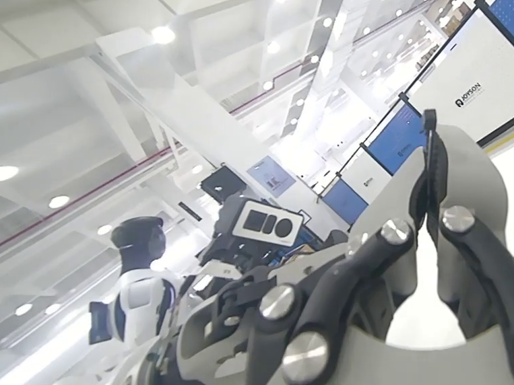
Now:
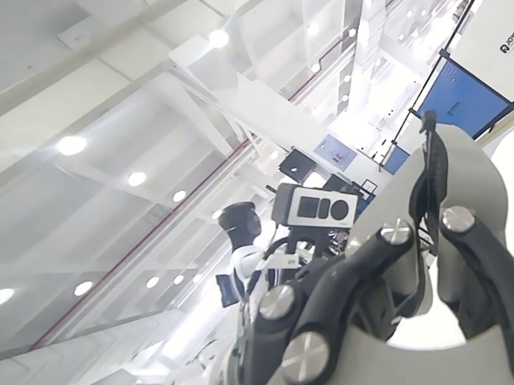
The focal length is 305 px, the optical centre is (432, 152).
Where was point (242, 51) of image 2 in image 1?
[188, 53]
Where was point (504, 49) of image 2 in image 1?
[458, 103]
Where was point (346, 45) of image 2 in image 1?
[306, 70]
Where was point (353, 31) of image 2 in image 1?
[315, 58]
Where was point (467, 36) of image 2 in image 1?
[427, 85]
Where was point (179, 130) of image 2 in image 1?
[83, 125]
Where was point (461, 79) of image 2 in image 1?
[416, 123]
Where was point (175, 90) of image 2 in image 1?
[92, 78]
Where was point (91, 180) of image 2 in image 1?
out of view
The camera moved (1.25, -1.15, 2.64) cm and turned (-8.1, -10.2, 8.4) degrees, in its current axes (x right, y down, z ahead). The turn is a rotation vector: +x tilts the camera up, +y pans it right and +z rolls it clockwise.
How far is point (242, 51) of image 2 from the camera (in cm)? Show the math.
Same point in image 1: (188, 53)
Lens distortion: too large to triangulate
Depth by eye ≈ 628.3 cm
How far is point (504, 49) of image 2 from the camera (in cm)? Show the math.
Same point in image 1: (458, 103)
Lens distortion: small
Without the rotation = (458, 103) rotated by (8.1, 10.2, -8.4) degrees = (505, 48)
Parallax in x = 505 - 504 = 1 px, too small to triangulate
Depth by eye ≈ 291.3 cm
